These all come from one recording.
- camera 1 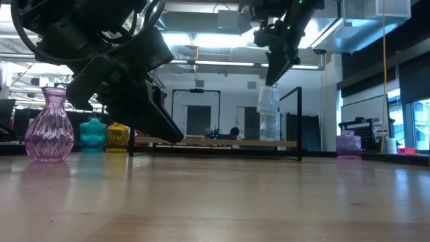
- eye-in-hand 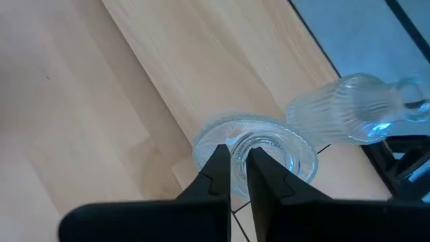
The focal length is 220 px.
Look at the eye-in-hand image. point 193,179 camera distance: 282 mm
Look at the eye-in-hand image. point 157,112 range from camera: 287 mm
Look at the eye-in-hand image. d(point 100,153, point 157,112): 88 mm
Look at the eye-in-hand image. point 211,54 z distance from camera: 257 mm
